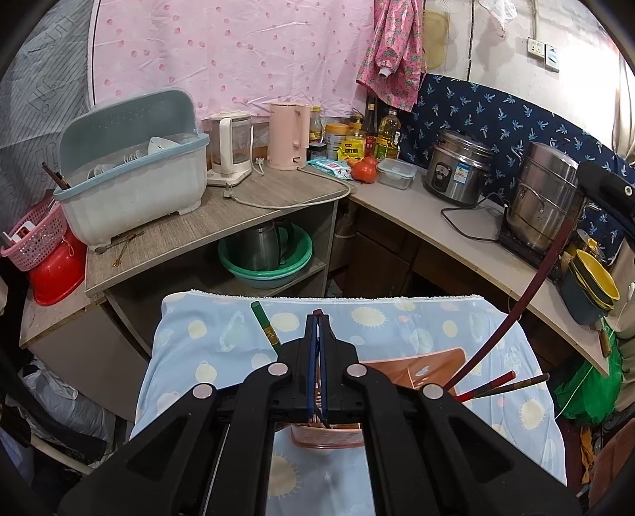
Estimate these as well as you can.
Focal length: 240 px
the spot at pixel (x=347, y=385) depth: 7.4 cm
the spot at pixel (x=183, y=191) compared to the spot at pixel (x=308, y=185), nearer: the spot at pixel (x=183, y=191)
est. distance the spot at pixel (x=358, y=141) to the spot at pixel (x=183, y=191): 69.6 cm
the spot at pixel (x=496, y=229) depth value: 72.8 cm
farther from camera (the spot at pixel (x=154, y=400) vs the spot at pixel (x=120, y=231)): the spot at pixel (x=120, y=231)
the spot at pixel (x=358, y=141) range from camera: 89.4 cm
